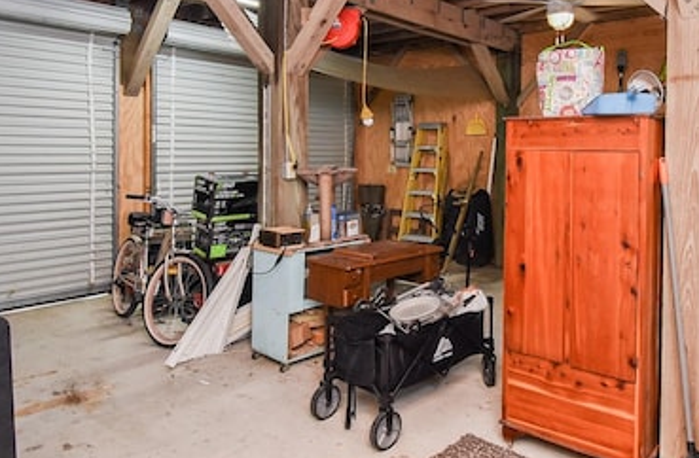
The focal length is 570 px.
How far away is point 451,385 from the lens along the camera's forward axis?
11.1 feet

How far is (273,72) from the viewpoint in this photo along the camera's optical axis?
3.87 meters

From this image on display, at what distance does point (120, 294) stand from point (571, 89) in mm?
3992

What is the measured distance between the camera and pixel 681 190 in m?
2.09

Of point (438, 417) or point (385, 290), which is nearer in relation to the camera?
point (438, 417)

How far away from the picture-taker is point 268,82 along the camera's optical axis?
3934mm

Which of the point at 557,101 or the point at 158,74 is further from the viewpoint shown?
the point at 158,74

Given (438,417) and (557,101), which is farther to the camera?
(438,417)

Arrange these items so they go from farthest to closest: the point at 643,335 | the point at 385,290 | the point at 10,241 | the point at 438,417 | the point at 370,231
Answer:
the point at 370,231, the point at 10,241, the point at 385,290, the point at 438,417, the point at 643,335

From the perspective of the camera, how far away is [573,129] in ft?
7.45

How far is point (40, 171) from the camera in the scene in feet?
17.3

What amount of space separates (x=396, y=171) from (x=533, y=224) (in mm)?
4955

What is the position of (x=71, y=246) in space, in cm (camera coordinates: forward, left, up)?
(549, 235, -12)

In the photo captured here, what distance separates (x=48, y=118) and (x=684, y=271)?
5.07 meters

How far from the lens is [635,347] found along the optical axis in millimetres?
2164

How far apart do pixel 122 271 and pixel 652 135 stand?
4211 mm

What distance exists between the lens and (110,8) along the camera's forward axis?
5173 mm

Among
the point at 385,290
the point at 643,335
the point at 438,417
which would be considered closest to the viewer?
the point at 643,335

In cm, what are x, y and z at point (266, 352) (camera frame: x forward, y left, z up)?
(384, 49, -77)

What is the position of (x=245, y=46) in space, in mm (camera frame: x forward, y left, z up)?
(3789, 655, 1197)

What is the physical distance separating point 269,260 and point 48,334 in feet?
6.18

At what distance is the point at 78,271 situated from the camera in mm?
5563

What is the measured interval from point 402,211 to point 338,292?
3.65 metres
